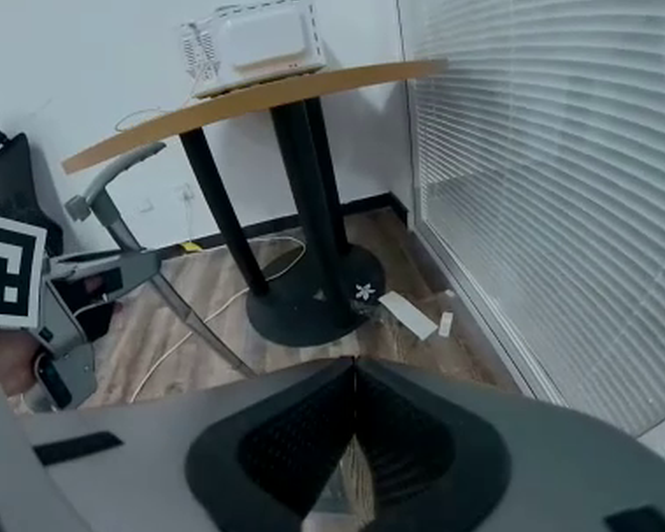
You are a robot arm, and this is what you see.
**Question:** what depth is pixel (404, 243) at
**Answer:** I'd estimate 1.178 m.

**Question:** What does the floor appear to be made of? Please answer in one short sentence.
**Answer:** The floor appears to be made of wood or wood-look planks.

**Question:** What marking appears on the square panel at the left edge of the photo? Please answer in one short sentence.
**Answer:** The panel bears a black-and-white pattern of blocky squares, resembling a fiducial marker.

**Question:** Need depth of the spot at (306, 299) from the camera.
**Answer:** 1.028 m from the camera.

**Question:** what's the gap in depth from pixel (214, 188) to pixel (171, 264)
**Answer:** Something like 0.662 m.

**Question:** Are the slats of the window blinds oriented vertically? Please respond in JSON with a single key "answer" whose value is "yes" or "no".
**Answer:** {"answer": "no"}

